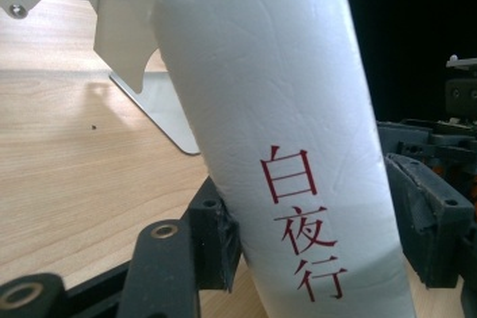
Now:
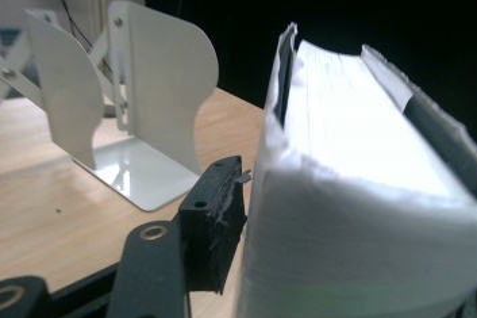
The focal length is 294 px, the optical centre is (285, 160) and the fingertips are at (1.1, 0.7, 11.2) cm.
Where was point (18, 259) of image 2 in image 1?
[50, 168]
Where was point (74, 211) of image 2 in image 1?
[111, 133]
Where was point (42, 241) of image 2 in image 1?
[76, 155]
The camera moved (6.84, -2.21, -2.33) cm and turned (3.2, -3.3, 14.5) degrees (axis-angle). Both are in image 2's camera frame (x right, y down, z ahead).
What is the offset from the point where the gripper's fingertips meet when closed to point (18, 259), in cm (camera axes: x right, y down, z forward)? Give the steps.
In image 1: (50, 168)
Lens distortion: small
With the camera's turn undone = (50, 168) rotated by (-3.2, 3.3, -14.5) degrees = (86, 238)
Shift in x = 86 - 18 = 68 px
Pixels from centre = 86 - 285 = -199 px
Depth = (focal length × move right - pixels from centre × move ahead) / shift = (294 × 6.84 - (-199) × (-2.33)) / 68 = (2010.96 - 463.67) / 68 = 1547.29 / 68 = 22.8 cm
Right of the camera ≈ -20.9 cm
Down from the camera ≈ 7.7 cm
From the fingertips = (right, down, depth) - fingertips = (-20.9, 7.7, 22.8) - (1.1, 0.7, 11.2) = (-22.0, 7.0, 11.6) cm
Would the fingertips close on that exact spot? no
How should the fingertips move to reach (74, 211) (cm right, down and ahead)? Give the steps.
In image 1: (111, 133)
Lens distortion: small
With the camera's turn undone = (111, 133) rotated by (-3.2, 3.3, -14.5) degrees = (134, 191)
Shift in x = 134 - 74 = 60 px
Pixels from centre = 134 - 285 = -151 px
Depth = (focal length × move right - pixels from centre × move ahead) / shift = (294 × 6.84 - (-151) × (-2.33)) / 60 = (2010.96 - 351.83) / 60 = 1659.13 / 60 = 27.7 cm
Right of the camera ≈ -20.1 cm
Down from the camera ≈ 4.9 cm
From the fingertips = (right, down, depth) - fingertips = (-20.1, 4.9, 27.7) - (1.1, 0.7, 11.2) = (-21.2, 4.2, 16.5) cm
Would the fingertips close on that exact spot? no
